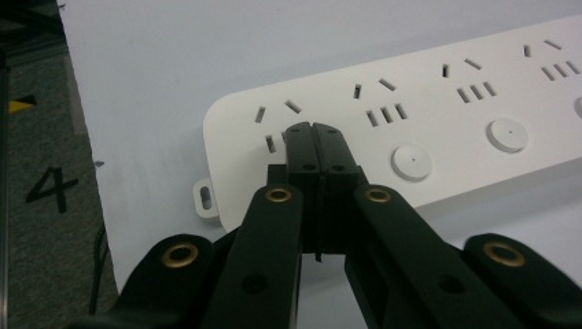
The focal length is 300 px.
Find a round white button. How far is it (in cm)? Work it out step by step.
Position in the image: (505, 130)
Opposite edges: (493, 121), (520, 148)
Size in the image = sqrt((520 - 493)^2 + (148 - 121)^2) = 38 px
Real size: about 1.4 cm
Distance = focal length * real size / size in the image = 300 * 1.4 / 38 = 11.1 cm
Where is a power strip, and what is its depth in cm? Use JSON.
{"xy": [455, 115], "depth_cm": 12.3}
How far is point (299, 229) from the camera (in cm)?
6.5
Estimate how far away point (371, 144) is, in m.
0.117
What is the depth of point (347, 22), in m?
0.195
